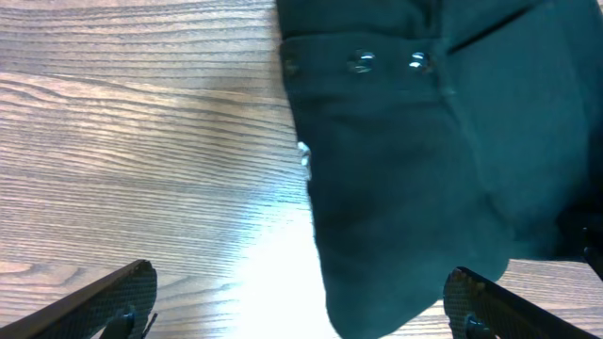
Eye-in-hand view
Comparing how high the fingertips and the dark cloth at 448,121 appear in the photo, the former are lower.
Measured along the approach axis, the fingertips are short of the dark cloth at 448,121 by 0.143 m.
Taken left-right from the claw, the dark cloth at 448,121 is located 0.106 m right.
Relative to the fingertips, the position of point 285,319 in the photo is lower.
